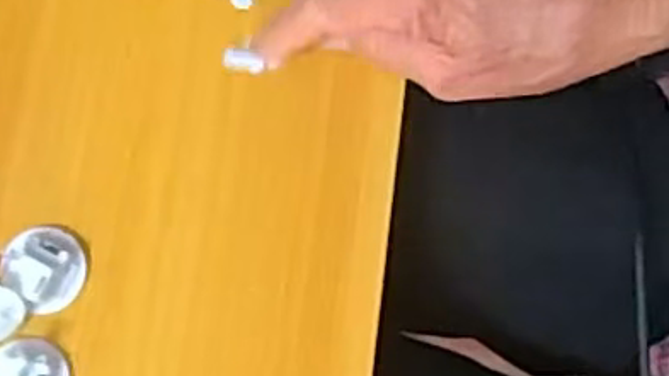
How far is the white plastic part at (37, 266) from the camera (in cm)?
39.4
